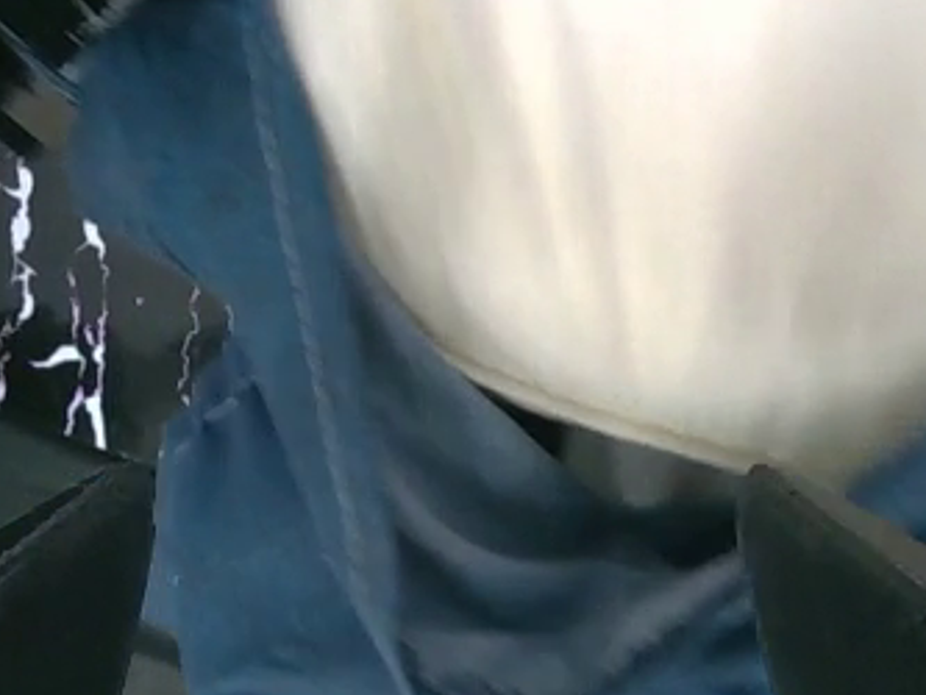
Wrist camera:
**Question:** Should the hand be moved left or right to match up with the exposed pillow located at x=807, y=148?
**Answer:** right

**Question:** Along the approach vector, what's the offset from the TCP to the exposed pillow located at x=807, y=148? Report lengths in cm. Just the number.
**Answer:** 5.6

